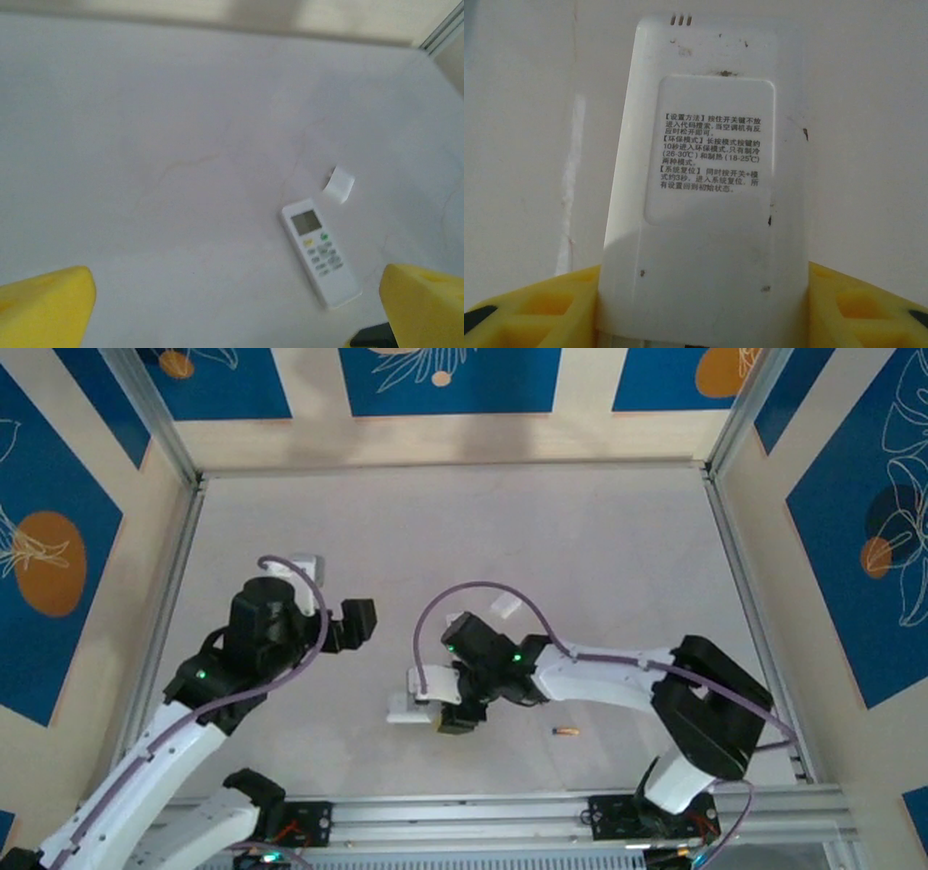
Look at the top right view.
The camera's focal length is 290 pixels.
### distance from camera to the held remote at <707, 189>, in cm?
7.6

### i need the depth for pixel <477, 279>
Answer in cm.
13.5

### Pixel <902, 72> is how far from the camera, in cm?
15.9

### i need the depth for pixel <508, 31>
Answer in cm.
15.6

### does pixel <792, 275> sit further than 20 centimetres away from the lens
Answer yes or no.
no

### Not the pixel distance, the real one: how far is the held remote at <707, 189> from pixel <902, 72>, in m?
0.154

